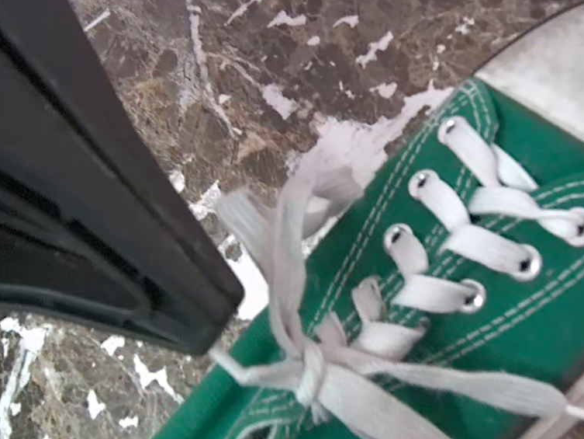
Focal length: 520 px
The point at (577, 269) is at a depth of 0.13 meters.
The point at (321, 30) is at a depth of 0.26 meters.
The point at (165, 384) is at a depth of 0.21 meters.
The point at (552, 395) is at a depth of 0.13 meters.
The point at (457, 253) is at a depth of 0.14 meters.
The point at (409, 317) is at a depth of 0.13 meters.
